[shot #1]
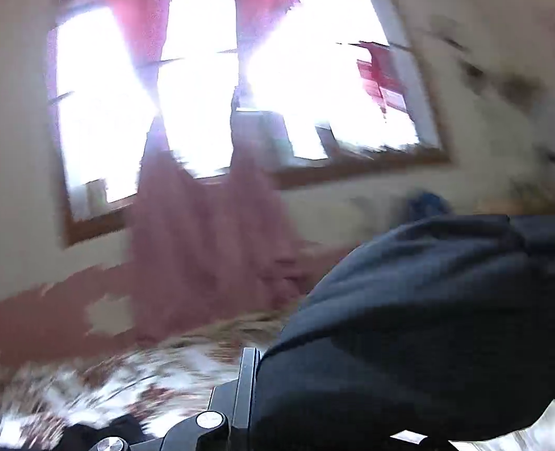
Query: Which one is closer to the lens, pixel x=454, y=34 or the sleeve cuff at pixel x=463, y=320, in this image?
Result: The closer one is the sleeve cuff at pixel x=463, y=320.
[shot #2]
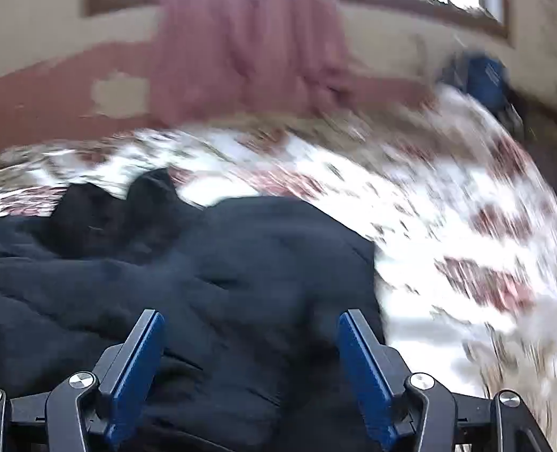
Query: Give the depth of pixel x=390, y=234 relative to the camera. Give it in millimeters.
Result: Pixel x=390, y=234 sits about 417 mm away.
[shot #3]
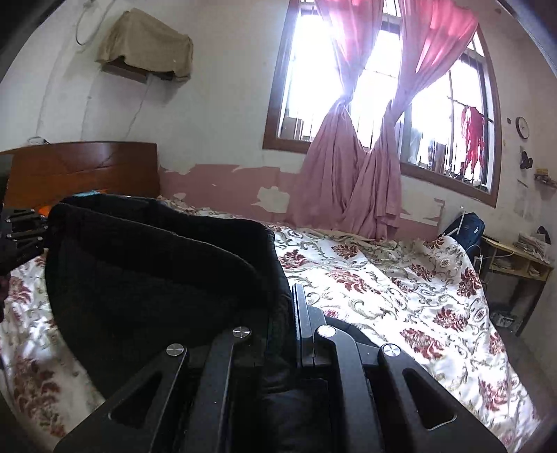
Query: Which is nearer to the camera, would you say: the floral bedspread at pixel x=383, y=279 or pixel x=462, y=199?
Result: the floral bedspread at pixel x=383, y=279
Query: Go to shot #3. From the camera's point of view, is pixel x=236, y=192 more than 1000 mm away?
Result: yes
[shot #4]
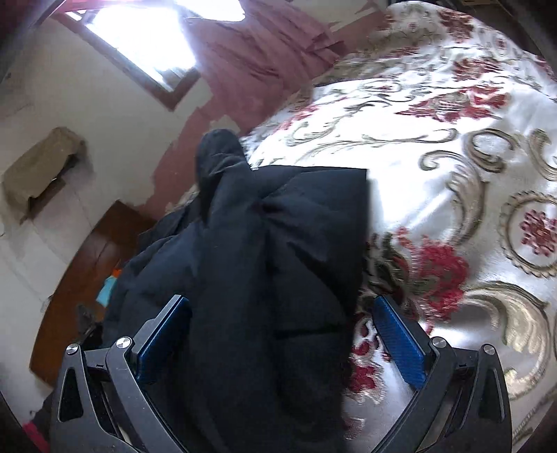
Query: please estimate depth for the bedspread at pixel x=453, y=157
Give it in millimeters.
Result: It's 95 mm away.
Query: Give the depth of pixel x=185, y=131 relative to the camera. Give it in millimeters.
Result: Its depth is about 1124 mm.
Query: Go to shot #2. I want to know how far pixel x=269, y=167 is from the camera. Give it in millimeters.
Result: It's roughly 701 mm from the lens.
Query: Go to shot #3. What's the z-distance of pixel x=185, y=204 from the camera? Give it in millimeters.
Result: 1438 mm from the camera.
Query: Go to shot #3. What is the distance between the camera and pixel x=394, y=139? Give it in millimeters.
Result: I'd estimate 1108 mm.
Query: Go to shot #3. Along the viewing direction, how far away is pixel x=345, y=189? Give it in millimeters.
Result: The depth is 1229 mm.
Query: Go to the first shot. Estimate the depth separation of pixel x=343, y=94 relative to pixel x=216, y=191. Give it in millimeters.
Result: Roughly 191 mm farther from the camera.
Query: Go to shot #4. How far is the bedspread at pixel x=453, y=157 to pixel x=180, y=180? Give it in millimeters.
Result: I get 1578 mm.
